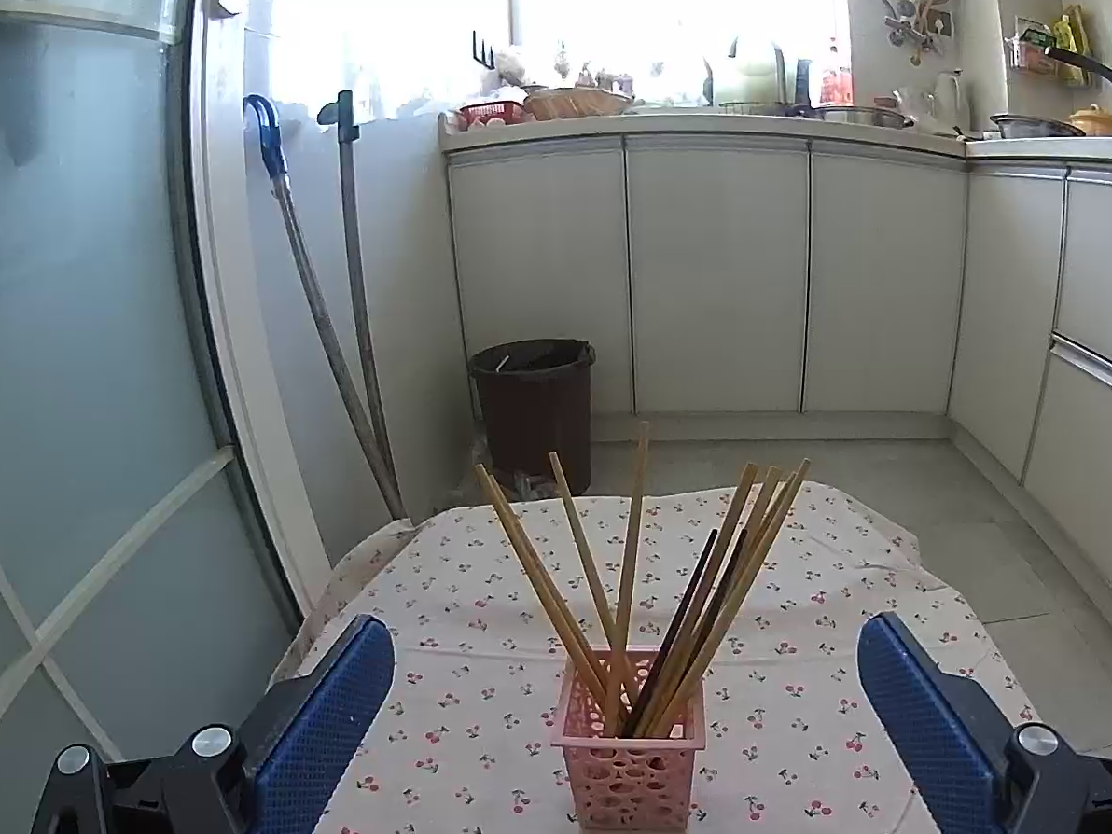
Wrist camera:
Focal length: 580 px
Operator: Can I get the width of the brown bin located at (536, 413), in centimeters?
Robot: About 21.7 centimeters
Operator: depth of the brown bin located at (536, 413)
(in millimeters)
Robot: About 1073 millimeters
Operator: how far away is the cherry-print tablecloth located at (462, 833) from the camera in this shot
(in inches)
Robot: About 11.7 inches
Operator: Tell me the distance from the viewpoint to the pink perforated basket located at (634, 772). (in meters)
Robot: About 0.273 meters
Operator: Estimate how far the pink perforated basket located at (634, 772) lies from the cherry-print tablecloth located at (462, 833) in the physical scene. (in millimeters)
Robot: About 132 millimeters
